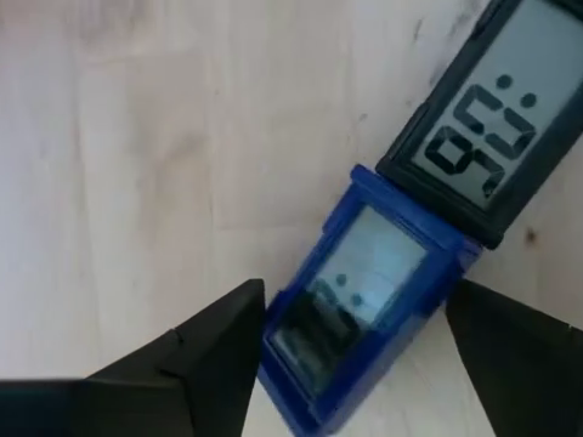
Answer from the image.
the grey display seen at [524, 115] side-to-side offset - Right 4 centimetres.
